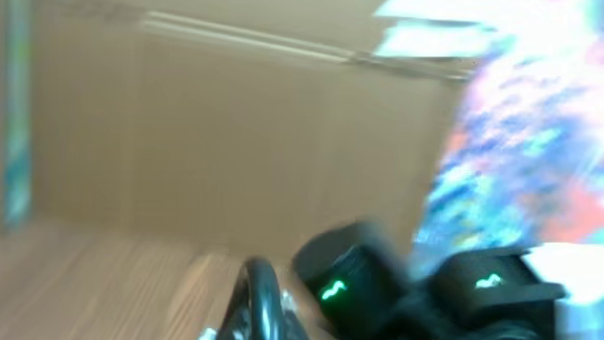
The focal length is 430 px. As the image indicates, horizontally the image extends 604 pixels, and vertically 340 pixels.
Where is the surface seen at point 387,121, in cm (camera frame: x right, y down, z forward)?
(15.8, -9.0, 81.6)

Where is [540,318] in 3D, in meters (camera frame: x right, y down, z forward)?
(0.149, 0.093, 0.275)

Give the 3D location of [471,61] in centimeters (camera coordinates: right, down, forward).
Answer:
(30.2, -19.4, 78.7)

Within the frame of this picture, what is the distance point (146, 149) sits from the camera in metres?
0.82

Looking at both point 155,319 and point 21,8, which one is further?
point 21,8

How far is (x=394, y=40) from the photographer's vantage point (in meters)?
0.77

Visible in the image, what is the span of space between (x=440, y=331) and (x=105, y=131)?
0.72 m

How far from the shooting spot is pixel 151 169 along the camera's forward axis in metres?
0.83

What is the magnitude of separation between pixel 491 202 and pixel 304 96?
17.28 inches

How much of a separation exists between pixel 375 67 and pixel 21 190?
29.09 inches

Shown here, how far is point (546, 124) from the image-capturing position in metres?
0.84

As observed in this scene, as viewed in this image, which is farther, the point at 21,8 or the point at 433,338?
the point at 21,8

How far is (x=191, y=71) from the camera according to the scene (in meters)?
0.77

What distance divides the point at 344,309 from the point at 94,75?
693mm

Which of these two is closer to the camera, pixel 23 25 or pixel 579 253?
pixel 579 253

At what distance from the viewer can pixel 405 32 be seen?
768 millimetres

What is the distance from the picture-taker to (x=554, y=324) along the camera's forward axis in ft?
0.91

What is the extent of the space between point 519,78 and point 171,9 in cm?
64.2

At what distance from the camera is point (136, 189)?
2.763ft

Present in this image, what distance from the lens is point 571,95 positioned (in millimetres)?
826

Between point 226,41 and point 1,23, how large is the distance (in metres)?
0.38

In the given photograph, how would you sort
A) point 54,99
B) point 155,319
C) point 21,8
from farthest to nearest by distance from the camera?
1. point 54,99
2. point 21,8
3. point 155,319

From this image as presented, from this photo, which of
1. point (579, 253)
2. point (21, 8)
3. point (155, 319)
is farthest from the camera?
point (21, 8)
